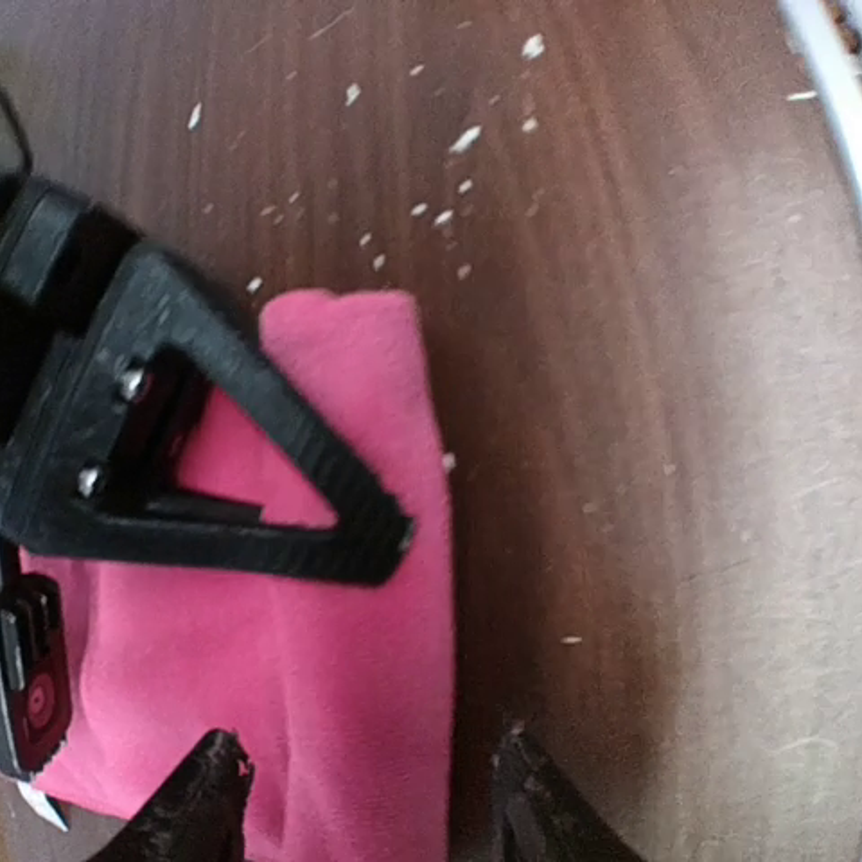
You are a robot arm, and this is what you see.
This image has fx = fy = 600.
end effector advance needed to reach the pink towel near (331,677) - 30 mm.
